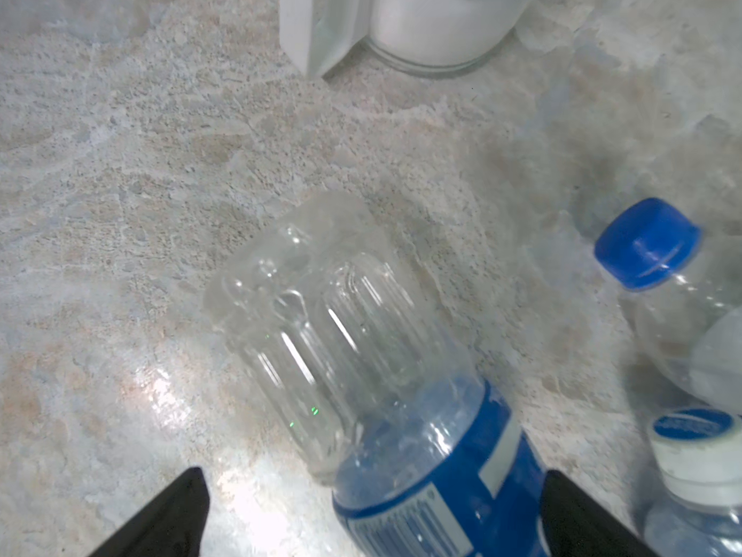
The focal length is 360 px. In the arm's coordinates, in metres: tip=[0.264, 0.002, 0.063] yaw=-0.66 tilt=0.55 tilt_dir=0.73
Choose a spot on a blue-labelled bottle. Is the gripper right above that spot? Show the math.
Blue-labelled bottle: at (406, 433)
Where the gripper would land: (368, 482)
Error right in the image ≈ 0.010 m
Error up in the image ≈ 0.012 m
Image right, in the arm's axes = (cos(yaw), sin(yaw)) = (cos(-0.66), sin(-0.66)) = (0.790, -0.613)
Image up, in the arm's axes = (-sin(yaw), cos(yaw)) = (0.613, 0.790)
Move = error right × image right + error up × image up = 0.010 × (0.790, -0.613) + 0.012 × (0.613, 0.790) = (0.015, 0.003) m
Target = tip + move = (0.264, 0.002) + (0.015, 0.003) = (0.279, 0.005) m
Distance to move = √(0.015² + 0.003²) = 0.015 m
Lined up (within 0.02 m)? 0.015 < 0.02, so yes
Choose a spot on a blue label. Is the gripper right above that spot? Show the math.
Blue label: at (453, 535)
Where the gripper would land: (368, 482)
Error right in the image ≈ 0.020 m
Error up in the image ≈ -0.010 m
Image right, in the arm's axes = (cos(yaw), sin(yaw)) = (cos(-0.66), sin(-0.66)) = (0.790, -0.613)
Image up, in the arm's axes = (-sin(yaw), cos(yaw)) = (0.613, 0.790)
Move = error right × image right + error up × image up = 0.020 × (0.790, -0.613) + (-0.010) × (0.613, 0.790) = (0.010, -0.020) m
Target = tip + move = (0.264, 0.002) + (0.010, -0.020) = (0.274, -0.018) m
Distance to move = √(0.010² + (-0.020)²) = 0.022 m
Lined up (within 0.02 m)? 0.022 ≥ 0.02, so no
